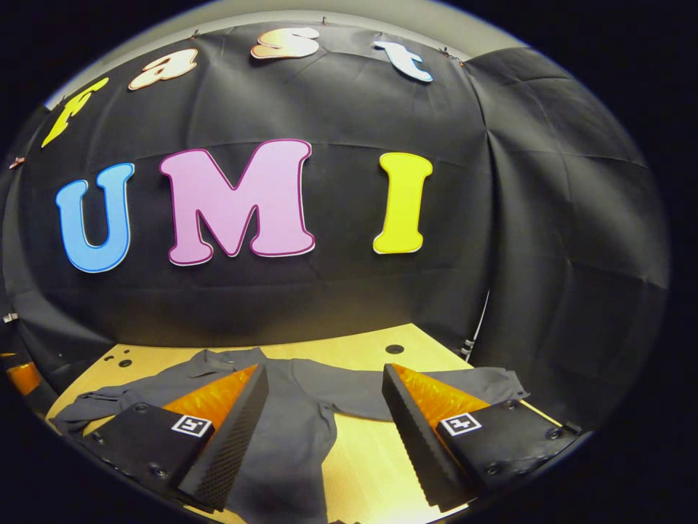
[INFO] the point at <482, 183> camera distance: 0.72 m.
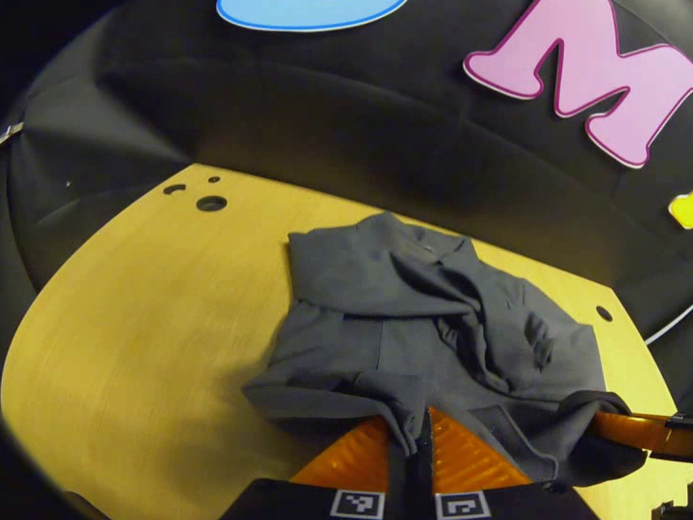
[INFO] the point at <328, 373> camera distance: 0.26 m.
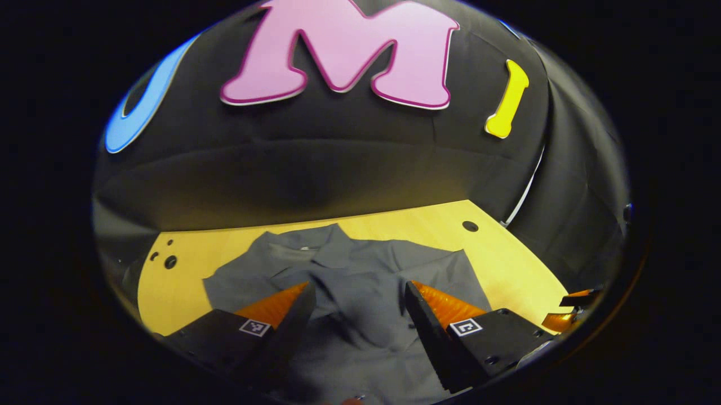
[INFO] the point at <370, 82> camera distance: 0.20 m.
